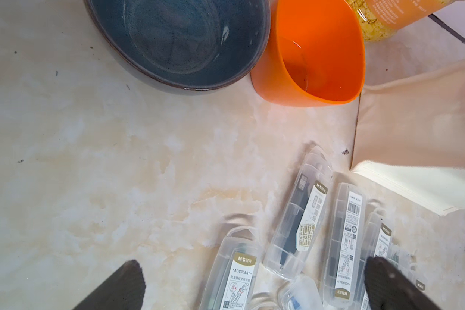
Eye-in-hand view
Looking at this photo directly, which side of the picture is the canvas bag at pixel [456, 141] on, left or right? right
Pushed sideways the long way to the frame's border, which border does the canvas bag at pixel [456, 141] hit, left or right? left
